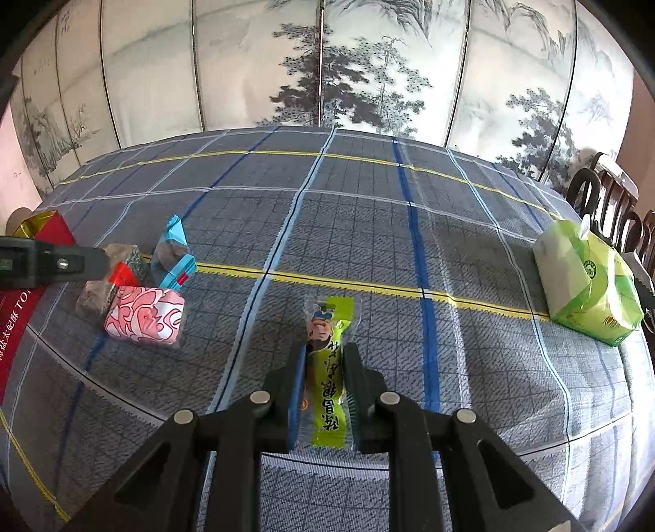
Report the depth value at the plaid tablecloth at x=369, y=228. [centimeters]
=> 20.0
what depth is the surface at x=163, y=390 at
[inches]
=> 4.3
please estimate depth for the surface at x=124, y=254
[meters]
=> 0.138
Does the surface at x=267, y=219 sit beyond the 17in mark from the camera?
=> no
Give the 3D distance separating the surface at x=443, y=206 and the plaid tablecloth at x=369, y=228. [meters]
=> 0.100
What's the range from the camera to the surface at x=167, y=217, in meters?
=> 0.209
